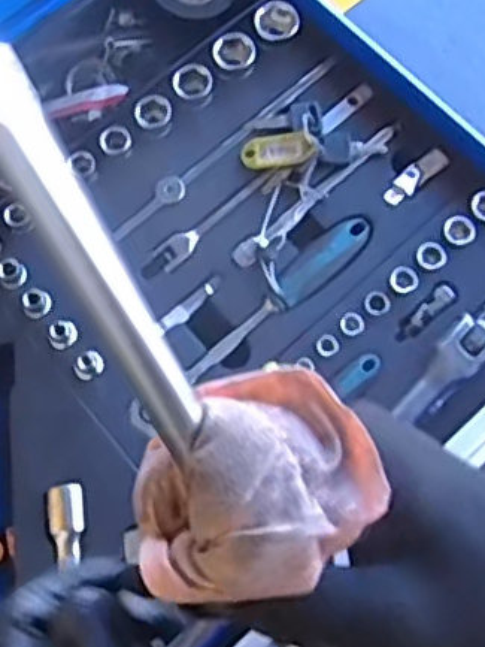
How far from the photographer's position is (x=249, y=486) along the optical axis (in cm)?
24.8

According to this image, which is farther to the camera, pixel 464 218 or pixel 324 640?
pixel 464 218

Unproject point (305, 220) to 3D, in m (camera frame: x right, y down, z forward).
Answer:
(0.039, -0.066, 0.545)

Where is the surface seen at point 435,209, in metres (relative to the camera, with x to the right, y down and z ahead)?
(0.119, -0.072, 0.543)

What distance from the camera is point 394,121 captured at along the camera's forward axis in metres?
0.567

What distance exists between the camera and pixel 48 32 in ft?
1.884

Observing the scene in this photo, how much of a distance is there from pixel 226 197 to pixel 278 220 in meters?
0.037

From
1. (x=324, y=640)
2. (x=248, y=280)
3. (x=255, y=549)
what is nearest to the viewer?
(x=255, y=549)

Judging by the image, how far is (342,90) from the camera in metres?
0.572

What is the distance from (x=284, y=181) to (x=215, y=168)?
0.045 metres

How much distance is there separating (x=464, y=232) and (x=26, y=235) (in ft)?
0.896

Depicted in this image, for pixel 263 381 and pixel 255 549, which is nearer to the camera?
pixel 255 549

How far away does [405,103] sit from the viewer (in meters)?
0.564

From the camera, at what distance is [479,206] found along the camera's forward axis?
0.540 meters

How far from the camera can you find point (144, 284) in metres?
0.535

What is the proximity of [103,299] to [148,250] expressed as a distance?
0.311 m

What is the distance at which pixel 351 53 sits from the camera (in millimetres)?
572

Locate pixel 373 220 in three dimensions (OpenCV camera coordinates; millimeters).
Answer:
(82, -66, 546)

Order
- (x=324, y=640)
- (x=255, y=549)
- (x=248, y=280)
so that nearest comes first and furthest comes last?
(x=255, y=549), (x=324, y=640), (x=248, y=280)

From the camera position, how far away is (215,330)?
526mm

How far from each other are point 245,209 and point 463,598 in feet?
1.055

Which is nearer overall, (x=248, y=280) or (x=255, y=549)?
(x=255, y=549)

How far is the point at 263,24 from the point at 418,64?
1.070 m
